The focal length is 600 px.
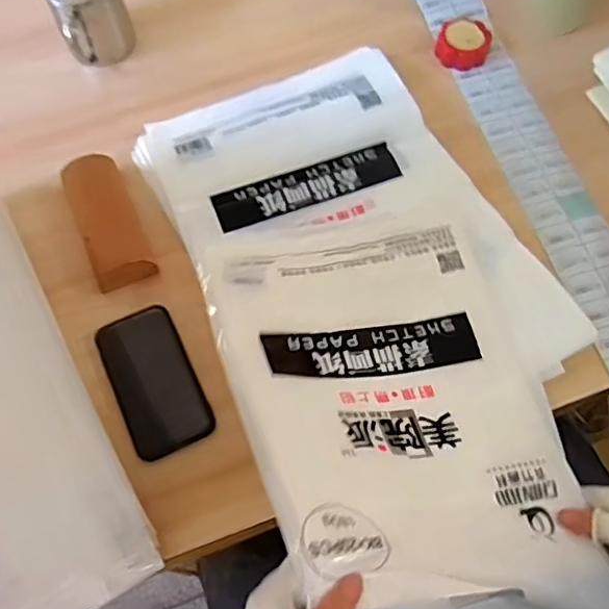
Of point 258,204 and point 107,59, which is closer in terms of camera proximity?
point 258,204

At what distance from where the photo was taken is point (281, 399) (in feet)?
1.56

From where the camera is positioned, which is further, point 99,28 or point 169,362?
point 99,28

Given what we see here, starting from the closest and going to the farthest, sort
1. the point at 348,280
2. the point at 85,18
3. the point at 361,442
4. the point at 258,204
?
the point at 361,442 → the point at 348,280 → the point at 258,204 → the point at 85,18

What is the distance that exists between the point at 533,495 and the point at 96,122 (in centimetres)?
64.9

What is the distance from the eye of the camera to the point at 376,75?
0.72 metres

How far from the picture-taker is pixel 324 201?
65.6cm

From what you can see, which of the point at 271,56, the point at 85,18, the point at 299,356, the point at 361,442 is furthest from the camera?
the point at 271,56

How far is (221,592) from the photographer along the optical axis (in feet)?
1.96

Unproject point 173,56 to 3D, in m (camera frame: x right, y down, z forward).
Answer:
(-0.171, -0.321, 0.826)

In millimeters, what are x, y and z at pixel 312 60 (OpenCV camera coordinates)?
(11, -310, 805)

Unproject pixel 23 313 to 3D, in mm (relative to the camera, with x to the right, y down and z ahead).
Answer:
(-223, 9, 487)

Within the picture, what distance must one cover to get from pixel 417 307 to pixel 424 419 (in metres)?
0.12

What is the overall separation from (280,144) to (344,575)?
47.2cm

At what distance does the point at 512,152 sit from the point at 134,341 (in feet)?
1.52

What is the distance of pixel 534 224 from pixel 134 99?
1.668ft

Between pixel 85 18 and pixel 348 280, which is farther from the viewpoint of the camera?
pixel 85 18

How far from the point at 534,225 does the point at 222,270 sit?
0.34m

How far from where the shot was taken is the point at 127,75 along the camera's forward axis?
2.637 ft

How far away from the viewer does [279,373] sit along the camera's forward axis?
50.3cm

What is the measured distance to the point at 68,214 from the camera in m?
0.70

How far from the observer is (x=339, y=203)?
654 millimetres

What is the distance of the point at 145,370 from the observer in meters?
0.59
